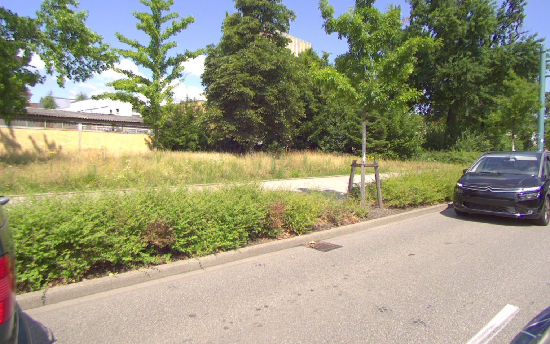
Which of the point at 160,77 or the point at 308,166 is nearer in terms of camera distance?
the point at 160,77

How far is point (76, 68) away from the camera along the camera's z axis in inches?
531

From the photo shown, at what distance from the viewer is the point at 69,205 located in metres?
4.23

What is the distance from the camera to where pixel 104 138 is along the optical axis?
24.1m

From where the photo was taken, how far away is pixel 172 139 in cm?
2684

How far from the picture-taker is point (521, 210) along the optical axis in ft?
26.4

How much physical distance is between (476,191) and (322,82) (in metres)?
4.29

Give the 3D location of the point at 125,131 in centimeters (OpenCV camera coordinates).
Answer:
(-1097, -284, 2536)

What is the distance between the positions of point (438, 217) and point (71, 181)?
9886 millimetres

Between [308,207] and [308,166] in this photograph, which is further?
[308,166]

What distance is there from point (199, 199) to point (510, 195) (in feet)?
22.3

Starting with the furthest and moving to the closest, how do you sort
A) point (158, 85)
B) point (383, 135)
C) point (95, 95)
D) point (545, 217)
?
1. point (383, 135)
2. point (158, 85)
3. point (95, 95)
4. point (545, 217)

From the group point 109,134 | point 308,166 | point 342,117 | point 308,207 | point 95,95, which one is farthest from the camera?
point 342,117

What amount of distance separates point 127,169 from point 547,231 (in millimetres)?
10986

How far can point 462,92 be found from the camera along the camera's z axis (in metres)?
35.8

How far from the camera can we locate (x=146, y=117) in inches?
622

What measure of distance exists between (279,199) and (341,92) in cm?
369

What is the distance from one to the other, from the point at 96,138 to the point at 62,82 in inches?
487

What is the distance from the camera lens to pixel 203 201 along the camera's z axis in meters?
5.64

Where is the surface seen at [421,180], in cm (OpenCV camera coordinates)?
(433, 22, 1113)

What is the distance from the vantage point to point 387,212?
8.93 metres

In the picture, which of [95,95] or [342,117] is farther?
[342,117]

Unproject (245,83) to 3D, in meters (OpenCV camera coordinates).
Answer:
(-1.64, -4.70, 19.46)
